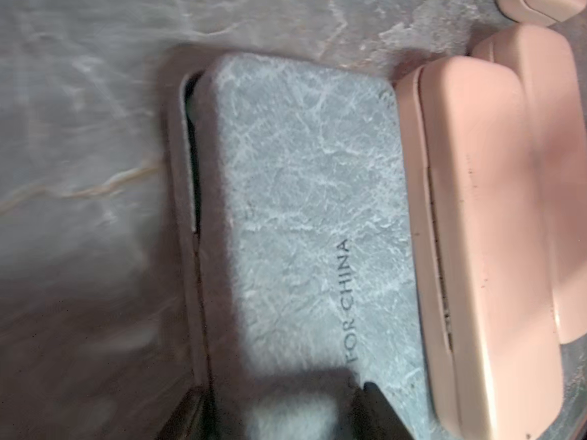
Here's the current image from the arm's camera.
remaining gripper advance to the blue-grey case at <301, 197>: 2.1 cm
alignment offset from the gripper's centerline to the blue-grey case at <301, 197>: right: 0.5 cm and up: 4.9 cm
